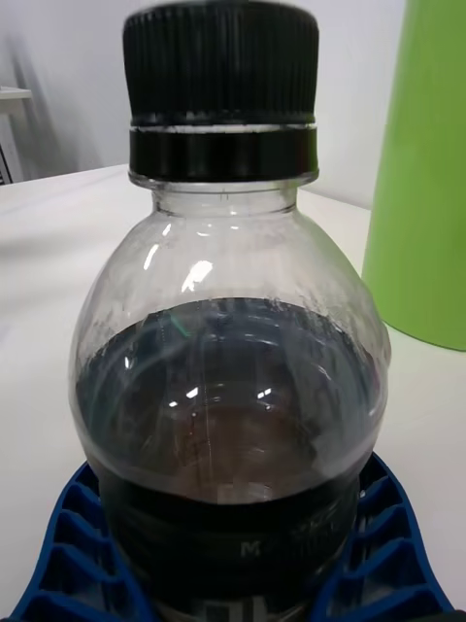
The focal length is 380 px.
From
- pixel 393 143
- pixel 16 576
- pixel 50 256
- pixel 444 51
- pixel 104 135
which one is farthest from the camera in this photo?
pixel 104 135

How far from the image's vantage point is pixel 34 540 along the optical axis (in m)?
0.17

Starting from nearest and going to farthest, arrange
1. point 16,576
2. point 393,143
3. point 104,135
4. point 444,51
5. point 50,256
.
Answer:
1. point 16,576
2. point 444,51
3. point 393,143
4. point 50,256
5. point 104,135

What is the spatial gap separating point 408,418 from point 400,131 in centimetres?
18.4

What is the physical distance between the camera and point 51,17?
110.4cm

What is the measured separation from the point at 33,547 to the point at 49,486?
0.03m

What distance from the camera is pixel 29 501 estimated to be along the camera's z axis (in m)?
0.19

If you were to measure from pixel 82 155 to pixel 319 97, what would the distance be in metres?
1.10

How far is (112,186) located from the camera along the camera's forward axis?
0.69 metres

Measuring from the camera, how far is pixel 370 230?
1.016 feet

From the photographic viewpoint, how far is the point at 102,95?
1.06 meters

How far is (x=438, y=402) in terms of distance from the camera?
0.773ft

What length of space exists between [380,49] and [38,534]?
55.6 cm

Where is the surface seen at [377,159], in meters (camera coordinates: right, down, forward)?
(0.195, -0.203, 0.499)

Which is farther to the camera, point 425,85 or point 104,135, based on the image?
point 104,135

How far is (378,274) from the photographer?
303 mm

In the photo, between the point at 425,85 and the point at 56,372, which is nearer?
the point at 425,85

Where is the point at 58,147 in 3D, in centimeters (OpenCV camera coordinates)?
(-68.6, -67.2, 152.5)

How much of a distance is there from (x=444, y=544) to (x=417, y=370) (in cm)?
11.8

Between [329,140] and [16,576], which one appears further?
[329,140]

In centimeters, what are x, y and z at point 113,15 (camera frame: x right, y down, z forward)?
(-26.6, -68.8, 86.8)

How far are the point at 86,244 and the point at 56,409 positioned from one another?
0.27m

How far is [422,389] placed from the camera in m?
0.25
